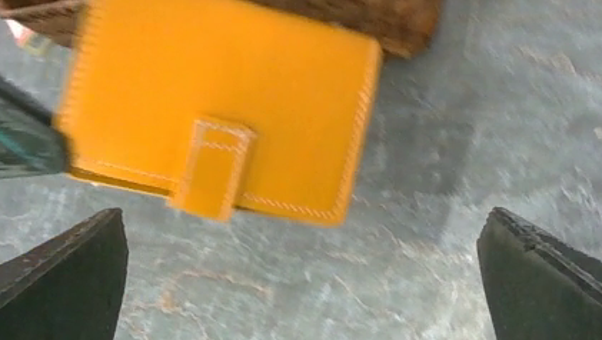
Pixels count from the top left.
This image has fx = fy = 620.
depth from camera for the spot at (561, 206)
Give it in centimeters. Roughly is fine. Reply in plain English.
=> Seen from the camera, the spot at (561, 206) lies at a depth of 23 cm.
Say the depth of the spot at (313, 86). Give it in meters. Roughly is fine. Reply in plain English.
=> The spot at (313, 86) lies at roughly 0.22 m from the camera.
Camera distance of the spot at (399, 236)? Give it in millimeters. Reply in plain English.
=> From the viewpoint of this photo, the spot at (399, 236) is 265 mm away.
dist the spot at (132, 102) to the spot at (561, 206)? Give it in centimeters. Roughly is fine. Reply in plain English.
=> The Euclidean distance from the spot at (132, 102) to the spot at (561, 206) measures 16 cm.
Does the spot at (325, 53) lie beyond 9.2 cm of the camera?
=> Yep
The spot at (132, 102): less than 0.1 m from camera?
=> Nope
